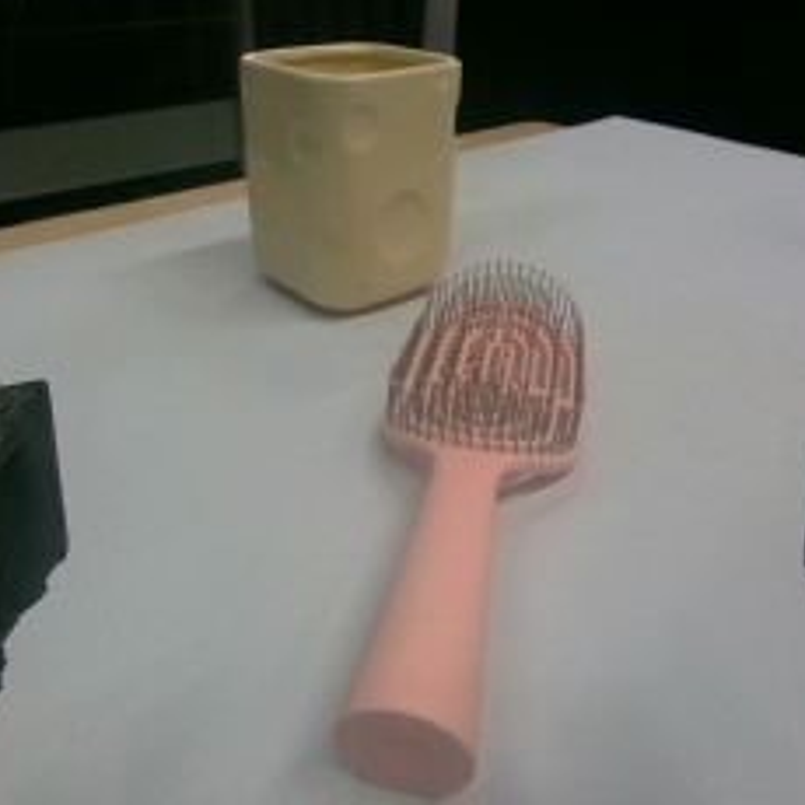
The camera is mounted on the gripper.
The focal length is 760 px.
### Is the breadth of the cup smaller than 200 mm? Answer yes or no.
yes

